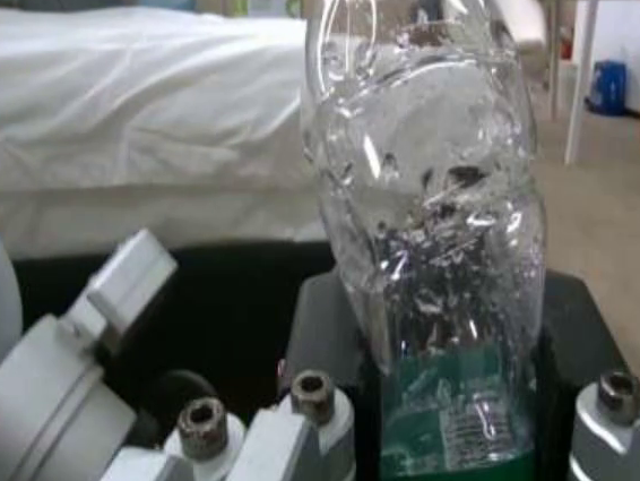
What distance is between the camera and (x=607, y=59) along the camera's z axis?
425.4 cm

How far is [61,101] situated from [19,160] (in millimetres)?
82

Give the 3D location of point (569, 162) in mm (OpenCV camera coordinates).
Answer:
(1370, -323, 2901)

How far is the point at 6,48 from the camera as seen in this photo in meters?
0.808

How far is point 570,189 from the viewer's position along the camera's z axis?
2507 mm

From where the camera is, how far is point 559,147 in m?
3.225

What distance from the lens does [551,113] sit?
4004mm

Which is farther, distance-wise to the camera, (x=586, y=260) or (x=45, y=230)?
(x=586, y=260)

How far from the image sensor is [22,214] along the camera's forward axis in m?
0.821

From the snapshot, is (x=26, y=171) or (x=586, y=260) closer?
(x=26, y=171)

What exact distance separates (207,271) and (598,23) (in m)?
4.428

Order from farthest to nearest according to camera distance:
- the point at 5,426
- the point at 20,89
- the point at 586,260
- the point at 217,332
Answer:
the point at 586,260 → the point at 217,332 → the point at 20,89 → the point at 5,426

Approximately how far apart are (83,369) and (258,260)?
58.3 cm

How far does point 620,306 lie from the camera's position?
58.85 inches

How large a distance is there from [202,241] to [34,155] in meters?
0.235

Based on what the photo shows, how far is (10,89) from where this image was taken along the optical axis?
786 millimetres

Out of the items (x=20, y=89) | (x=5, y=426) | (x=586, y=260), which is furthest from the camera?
(x=586, y=260)

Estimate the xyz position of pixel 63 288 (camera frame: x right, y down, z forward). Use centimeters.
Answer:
(-37.0, 5.4, 85.1)

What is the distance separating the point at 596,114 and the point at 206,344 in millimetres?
4175

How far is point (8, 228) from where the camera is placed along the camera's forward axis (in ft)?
2.710

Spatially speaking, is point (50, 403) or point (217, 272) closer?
point (50, 403)

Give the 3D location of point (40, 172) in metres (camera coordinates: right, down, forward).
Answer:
(-0.377, -0.068, 0.801)
